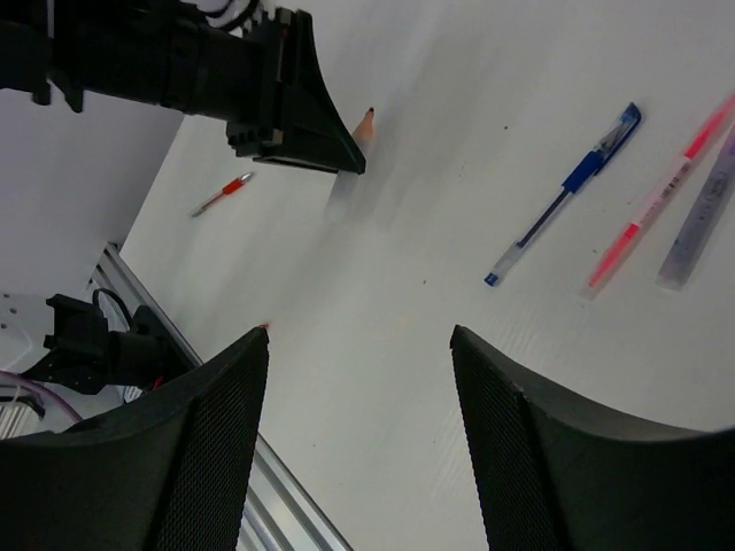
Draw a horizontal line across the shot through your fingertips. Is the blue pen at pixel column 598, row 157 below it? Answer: No.
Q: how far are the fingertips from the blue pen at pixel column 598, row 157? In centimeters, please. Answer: I'd put it at 23.6 cm.
